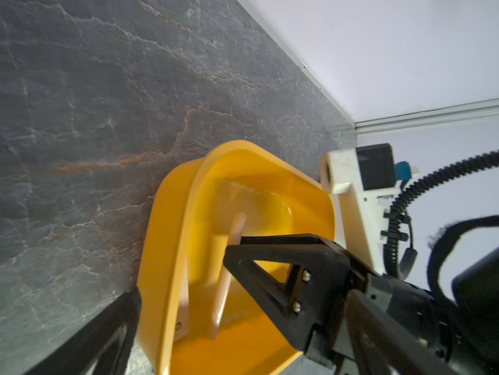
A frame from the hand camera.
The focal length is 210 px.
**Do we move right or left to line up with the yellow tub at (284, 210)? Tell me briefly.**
The yellow tub? right.

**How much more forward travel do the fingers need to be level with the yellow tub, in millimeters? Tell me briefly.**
That'd be 181 mm.

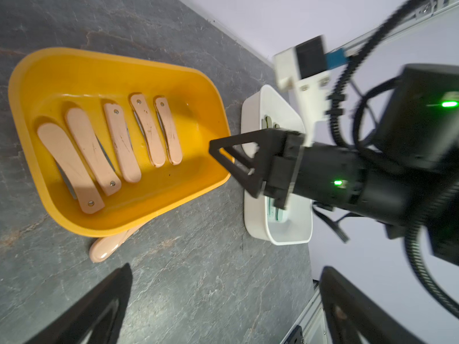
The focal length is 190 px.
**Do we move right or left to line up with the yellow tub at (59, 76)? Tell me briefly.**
The yellow tub? left.

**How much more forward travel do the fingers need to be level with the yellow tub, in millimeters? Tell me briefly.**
That'd be 149 mm.

